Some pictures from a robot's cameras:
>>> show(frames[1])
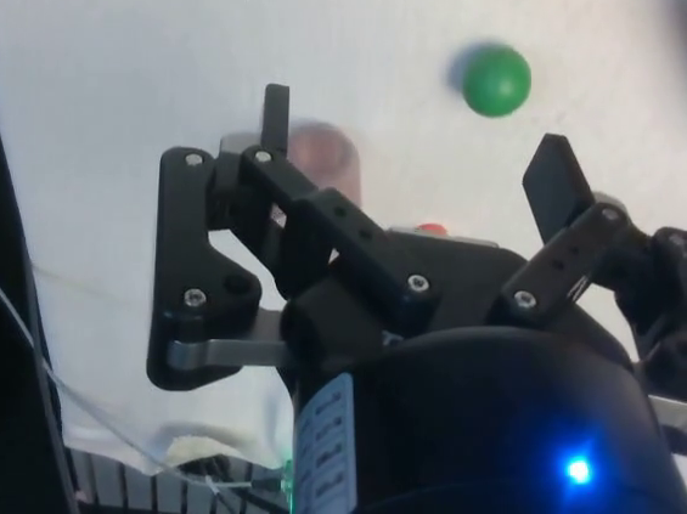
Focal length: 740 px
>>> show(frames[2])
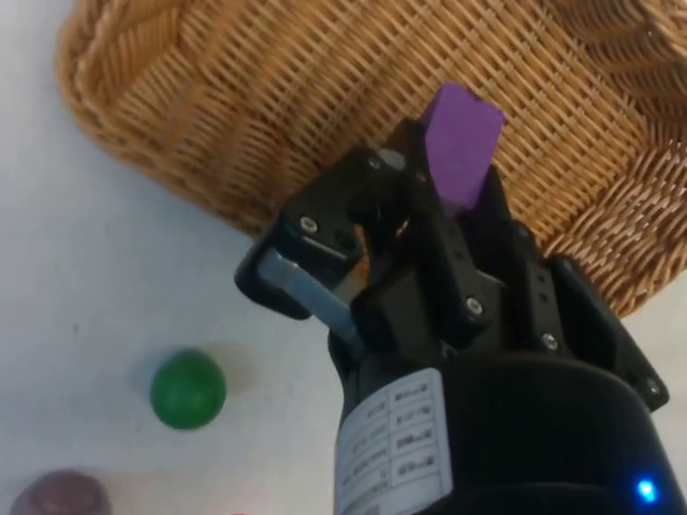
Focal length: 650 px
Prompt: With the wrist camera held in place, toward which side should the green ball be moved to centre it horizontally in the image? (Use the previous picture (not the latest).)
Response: left

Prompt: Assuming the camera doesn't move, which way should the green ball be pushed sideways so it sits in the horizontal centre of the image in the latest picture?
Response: right

